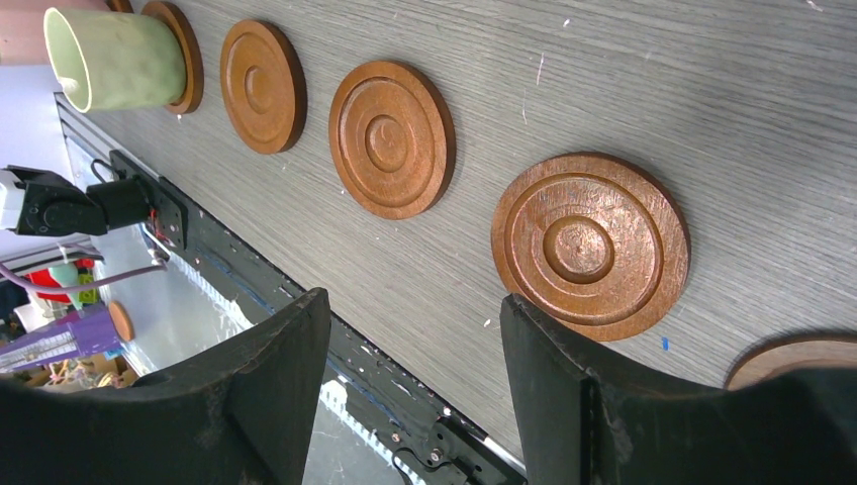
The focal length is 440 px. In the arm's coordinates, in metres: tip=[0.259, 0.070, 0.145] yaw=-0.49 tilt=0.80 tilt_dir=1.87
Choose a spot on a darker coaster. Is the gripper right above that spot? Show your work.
Darker coaster: at (391, 130)
Going straight down, the gripper lands at: (552, 216)
Gap right in the image ~ -0.121 m
Gap up in the image ~ 0.041 m
Image right, in the arm's axes = (cos(yaw), sin(yaw)) = (cos(-0.49), sin(-0.49)) = (0.882, -0.471)
Image up, in the arm's axes = (-sin(yaw), cos(yaw)) = (0.471, 0.882)
Move = gap right * image right + gap up * image up = -0.121 * (0.882, -0.471) + 0.041 * (0.471, 0.882) = (-0.087, 0.093) m
New position = tip + move = (0.259, 0.070) + (-0.087, 0.093) = (0.172, 0.163) m
Distance to move = sqrt((-0.087)**2 + 0.093**2) = 0.127 m
Lined up (within 0.02 m)? 0.127 >= 0.02, so no
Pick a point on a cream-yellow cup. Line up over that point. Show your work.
Cream-yellow cup: at (114, 51)
Going straight down, the gripper lands at: (552, 216)
Gap right in the image ~ -0.385 m
Gap up in the image ~ 0.101 m
Image right, in the arm's axes = (cos(yaw), sin(yaw)) = (cos(-0.49), sin(-0.49)) = (0.882, -0.471)
Image up, in the arm's axes = (-sin(yaw), cos(yaw)) = (0.471, 0.882)
Move = gap right * image right + gap up * image up = -0.385 * (0.882, -0.471) + 0.101 * (0.471, 0.882) = (-0.292, 0.270) m
New position = tip + move = (0.259, 0.070) + (-0.292, 0.270) = (-0.033, 0.340) m
Distance to move = sqrt((-0.292)**2 + 0.270**2) = 0.398 m
Lined up already (within 0.02 m)? 0.398 >= 0.02, so no
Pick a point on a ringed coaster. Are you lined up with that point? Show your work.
Ringed coaster: at (263, 85)
Going straight down, the gripper lands at: (552, 216)
Gap right in the image ~ -0.261 m
Gap up in the image ~ 0.071 m
Image right, in the arm's axes = (cos(yaw), sin(yaw)) = (cos(-0.49), sin(-0.49)) = (0.882, -0.471)
Image up, in the arm's axes = (-sin(yaw), cos(yaw)) = (0.471, 0.882)
Move = gap right * image right + gap up * image up = -0.261 * (0.882, -0.471) + 0.071 * (0.471, 0.882) = (-0.197, 0.186) m
New position = tip + move = (0.259, 0.070) + (-0.197, 0.186) = (0.062, 0.256) m
Distance to move = sqrt((-0.197)**2 + 0.186**2) = 0.271 m
Lined up (within 0.02 m)? 0.271 >= 0.02, so no
